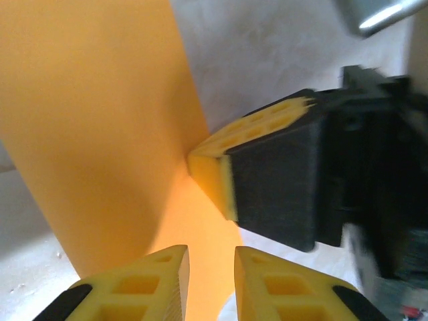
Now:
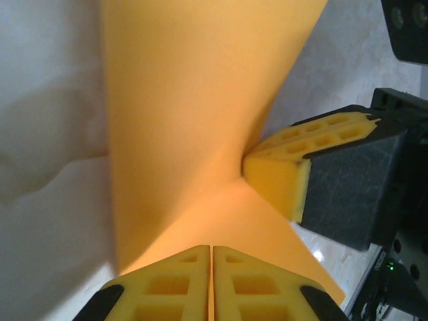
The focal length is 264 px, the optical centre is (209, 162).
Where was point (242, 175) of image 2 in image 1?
[189, 174]
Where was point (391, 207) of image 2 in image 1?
[329, 206]
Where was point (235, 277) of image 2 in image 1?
on the gripper
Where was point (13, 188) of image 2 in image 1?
out of view
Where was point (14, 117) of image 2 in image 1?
out of view
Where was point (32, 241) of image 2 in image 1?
out of view
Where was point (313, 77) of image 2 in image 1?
[284, 56]
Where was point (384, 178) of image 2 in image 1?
[307, 176]
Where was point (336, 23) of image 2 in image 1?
out of view
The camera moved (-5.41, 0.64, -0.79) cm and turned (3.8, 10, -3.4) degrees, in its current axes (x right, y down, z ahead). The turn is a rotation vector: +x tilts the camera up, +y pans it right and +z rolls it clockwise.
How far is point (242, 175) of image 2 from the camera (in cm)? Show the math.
Same point in image 1: (189, 174)
Lens distortion: small
With the camera's turn undone = (189, 174) rotated by (-3.8, -10, 3.4) degrees = (140, 190)
Shift in x = 140 - 242 = -102 px
Pixels from centre = 140 - 209 = -69 px
Depth = (focal length * move right - pixels from centre * move ahead) / shift = (264 * (-5.41) - (-69) * (-0.79)) / (-102) = (-1428.24 - 54.51) / (-102) = -1482.75 / (-102) = 14.5 cm
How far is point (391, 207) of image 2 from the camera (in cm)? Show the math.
Same point in image 1: (329, 206)
Lens distortion: small
With the camera's turn undone = (329, 206) rotated by (-3.8, -10, 3.4) degrees = (275, 226)
Shift in x = 275 - 391 = -116 px
Pixels from centre = 275 - 209 = 66 px
Depth = (focal length * move right - pixels from centre * move ahead) / shift = (264 * (-5.41) - 66 * (-0.79)) / (-116) = (-1428.24 - (-52.14)) / (-116) = -1376.1 / (-116) = 11.9 cm
